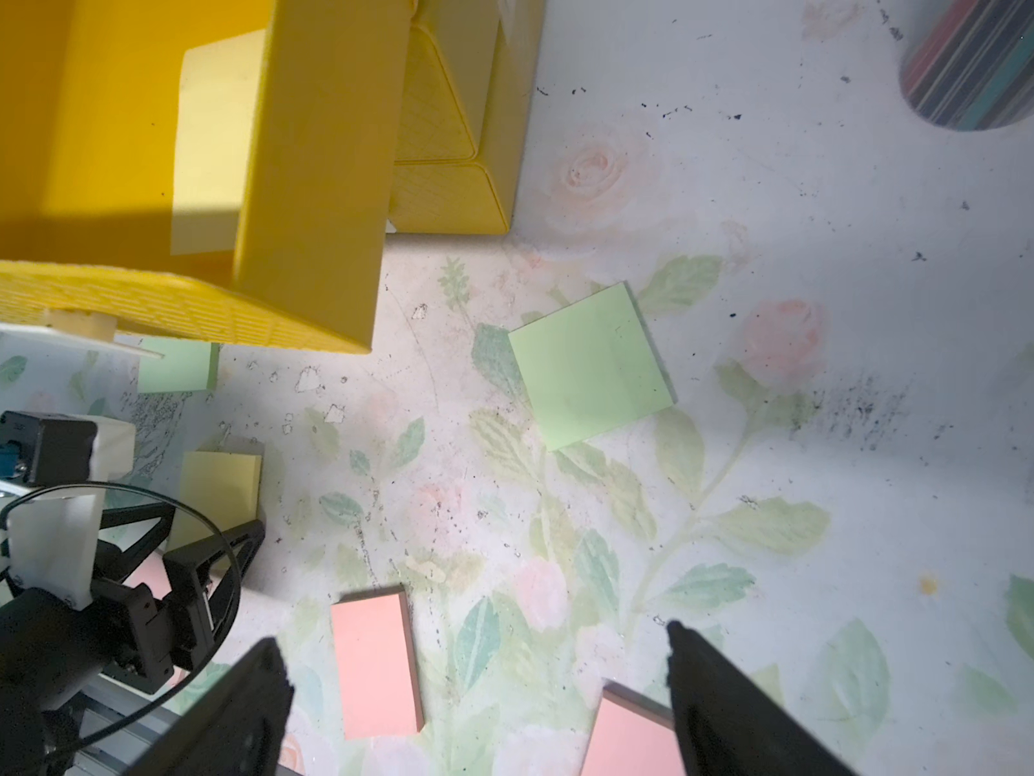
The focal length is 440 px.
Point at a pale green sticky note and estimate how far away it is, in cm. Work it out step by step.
Position in the image: (595, 381)
Endpoints: (527, 392), (648, 343)
Apparent span = √((648 - 527)² + (392 - 343)²) = 131 px
Real span ≈ 7.7 cm
Depth = focal length · real span / apparent span = 440 · 7.7 / 131 = 25.9 cm
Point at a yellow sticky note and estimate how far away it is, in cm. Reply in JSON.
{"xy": [220, 478], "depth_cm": 33.1}
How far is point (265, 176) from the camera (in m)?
0.095
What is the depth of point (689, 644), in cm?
8.5
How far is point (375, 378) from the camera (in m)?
0.315
